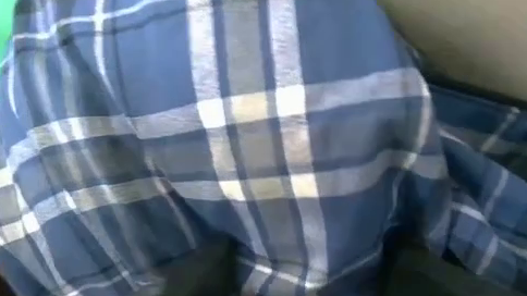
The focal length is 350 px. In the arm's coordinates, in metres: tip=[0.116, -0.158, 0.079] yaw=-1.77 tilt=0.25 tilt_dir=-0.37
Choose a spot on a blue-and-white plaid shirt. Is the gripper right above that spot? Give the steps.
Blue-and-white plaid shirt: at (250, 174)
Going straight down, the gripper lands at: (307, 248)
Error right in the picture ≈ -0.016 m
Error up in the picture ≈ 0.024 m
Picture right, in the arm's axes = (cos(yaw), sin(yaw)) = (cos(-1.77), sin(-1.77)) = (-0.198, -0.980)
Picture up, in the arm's axes = (-sin(yaw), cos(yaw)) = (0.980, -0.198)
Move = error right * picture right + error up * picture up = -0.016 * (-0.198, -0.980) + 0.024 * (0.980, -0.198) = (0.027, 0.011) m
Target = tip + move = (0.116, -0.158) + (0.027, 0.011) = (0.143, -0.147) m
Length of the move = sqrt(0.027^2 + 0.011^2) = 0.029 m
Lined up (within 0.02 m)? 0.029 >= 0.02, so no
